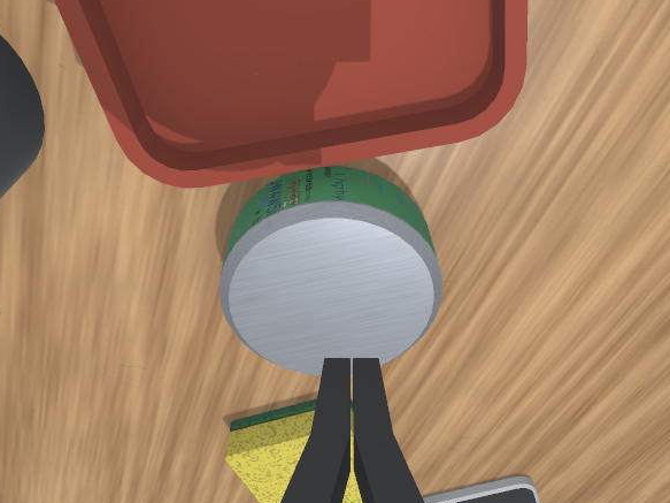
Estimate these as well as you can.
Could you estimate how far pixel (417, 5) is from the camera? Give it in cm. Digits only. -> 18
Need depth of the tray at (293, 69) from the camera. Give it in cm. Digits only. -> 19
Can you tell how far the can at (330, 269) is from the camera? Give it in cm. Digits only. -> 20
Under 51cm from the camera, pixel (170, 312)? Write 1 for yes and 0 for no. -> 1
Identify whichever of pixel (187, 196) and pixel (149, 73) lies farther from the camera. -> pixel (187, 196)
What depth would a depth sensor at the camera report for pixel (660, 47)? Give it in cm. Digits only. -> 19
